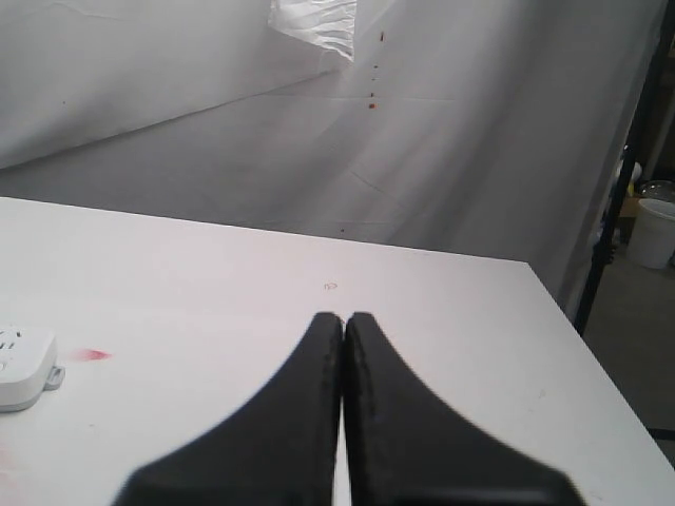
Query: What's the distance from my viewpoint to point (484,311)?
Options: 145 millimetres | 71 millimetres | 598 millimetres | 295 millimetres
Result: 598 millimetres
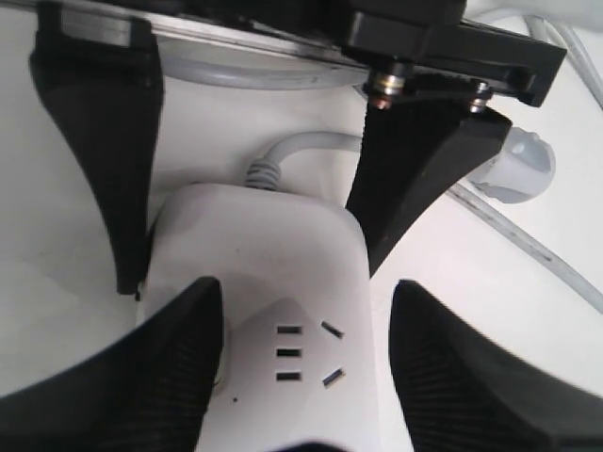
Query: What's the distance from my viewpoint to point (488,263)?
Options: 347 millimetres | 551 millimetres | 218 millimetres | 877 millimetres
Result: 218 millimetres
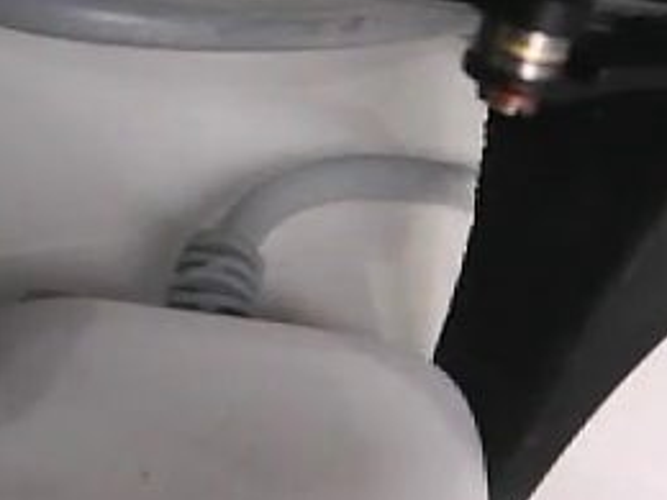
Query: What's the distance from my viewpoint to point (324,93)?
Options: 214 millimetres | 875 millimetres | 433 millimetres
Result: 214 millimetres
